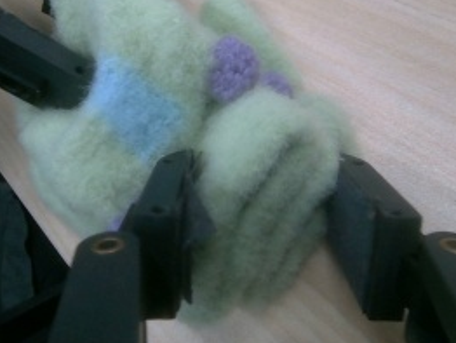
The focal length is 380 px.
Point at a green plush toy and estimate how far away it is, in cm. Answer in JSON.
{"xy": [195, 89], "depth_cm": 10.7}
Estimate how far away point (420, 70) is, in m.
0.11
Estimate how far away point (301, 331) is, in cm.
10.3
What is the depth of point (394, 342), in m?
0.09
